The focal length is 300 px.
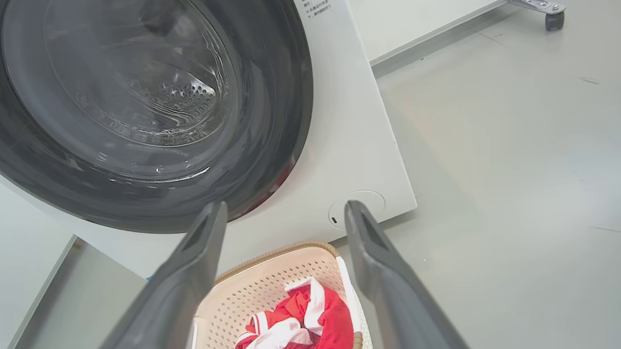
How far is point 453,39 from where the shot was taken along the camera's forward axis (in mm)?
1070

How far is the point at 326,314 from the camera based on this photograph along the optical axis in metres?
0.472

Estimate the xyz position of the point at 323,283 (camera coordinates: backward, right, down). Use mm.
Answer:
(-549, 25, 206)

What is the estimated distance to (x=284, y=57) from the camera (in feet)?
1.225

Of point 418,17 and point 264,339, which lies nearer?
point 264,339

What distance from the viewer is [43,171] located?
0.427 metres

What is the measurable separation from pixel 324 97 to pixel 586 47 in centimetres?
75.1

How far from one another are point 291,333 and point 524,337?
1.072ft

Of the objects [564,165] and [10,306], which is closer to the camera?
[564,165]

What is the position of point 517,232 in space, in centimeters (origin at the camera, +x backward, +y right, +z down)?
(-49.4, 34.4, 9.7)

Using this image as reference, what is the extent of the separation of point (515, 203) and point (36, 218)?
1.466 m

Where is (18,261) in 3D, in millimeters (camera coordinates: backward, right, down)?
(-899, -980, 286)

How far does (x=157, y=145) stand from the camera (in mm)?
491

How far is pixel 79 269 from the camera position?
3.795 feet

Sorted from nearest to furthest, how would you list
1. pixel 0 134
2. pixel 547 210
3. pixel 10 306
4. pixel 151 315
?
pixel 151 315 → pixel 0 134 → pixel 547 210 → pixel 10 306

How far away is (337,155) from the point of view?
493mm

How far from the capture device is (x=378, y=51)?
101.9cm

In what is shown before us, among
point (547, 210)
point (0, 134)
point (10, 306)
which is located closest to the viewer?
point (0, 134)

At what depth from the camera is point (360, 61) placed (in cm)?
41.9

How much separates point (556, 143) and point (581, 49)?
0.347 meters

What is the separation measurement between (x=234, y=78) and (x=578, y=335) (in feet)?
1.844

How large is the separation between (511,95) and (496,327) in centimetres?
57.5
